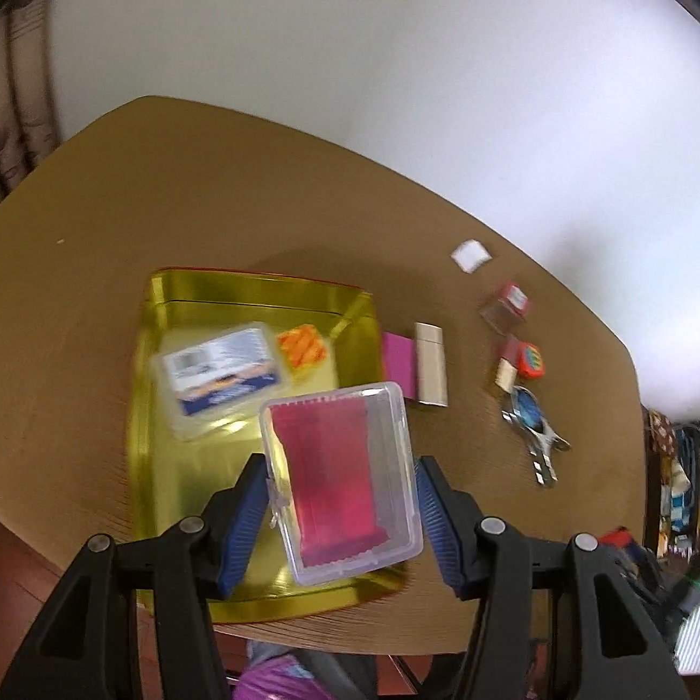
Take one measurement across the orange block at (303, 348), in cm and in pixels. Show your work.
True size ≈ 3.6 cm
Endpoints: (293, 328), (312, 366)
Apparent size = √((312 - 293)² + (366 - 328)²) = 42 px
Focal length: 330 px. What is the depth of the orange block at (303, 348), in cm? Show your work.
Distance from the camera = focal length · true size / apparent size = 330 · 3.6 / 42 = 28.3 cm
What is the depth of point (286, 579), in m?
0.22
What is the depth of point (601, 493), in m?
0.38
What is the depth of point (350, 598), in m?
0.20
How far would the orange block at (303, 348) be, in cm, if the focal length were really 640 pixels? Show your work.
Distance from the camera = focal length · true size / apparent size = 640 · 3.6 / 42 = 54.9 cm
